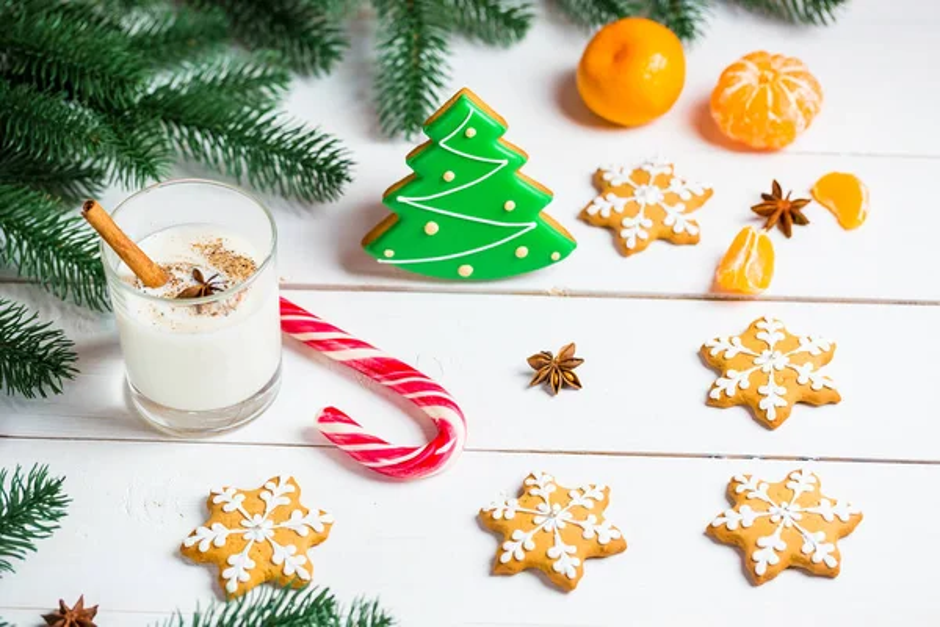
For this image, determine the depth of the gingerbread snowflake cookie at (784, 525). Give it in centimetres. Roughly is fine.
=> That's 81 cm.
distance camera the candy cane at (397, 384)
Give it in centimetres. Roughly is fine.
=> About 85 cm from the camera.
How far does the camera sit from the surface at (665, 329) in centimetres? Roughly is fine.
=> Close to 88 cm.
From where this photo was taken, how far away is the glass of milk at (199, 308) in centimetres? Roughly is fine.
=> Maybe 78 cm.
Estimate, in the real 3D scene, the distance from the green christmas tree cookie at (467, 202) to the gingerbread snowflake cookie at (784, 525). Give it in centimetres. Roughly is fine.
=> About 22 cm, straight-line.
Work out how far the surface at (892, 140) is from the camera's viewpoint. Give it in centimetres. Roughly is fine.
=> Its depth is about 97 cm.
